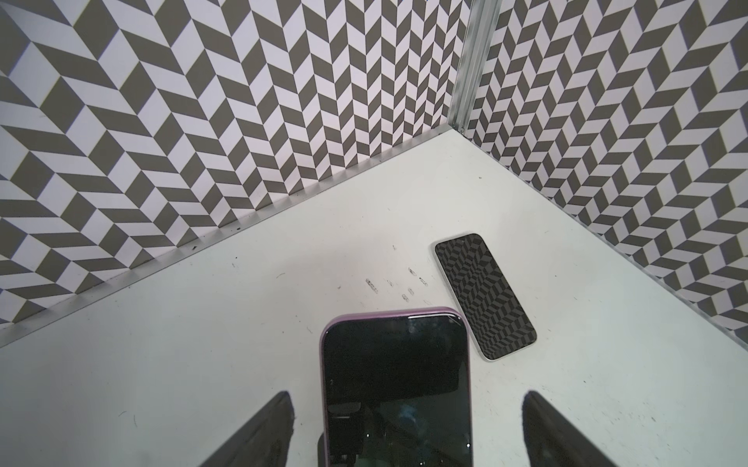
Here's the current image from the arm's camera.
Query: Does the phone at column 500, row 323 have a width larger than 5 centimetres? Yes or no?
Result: yes
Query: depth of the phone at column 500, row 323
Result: The range from the camera to the phone at column 500, row 323 is 30.0 centimetres.
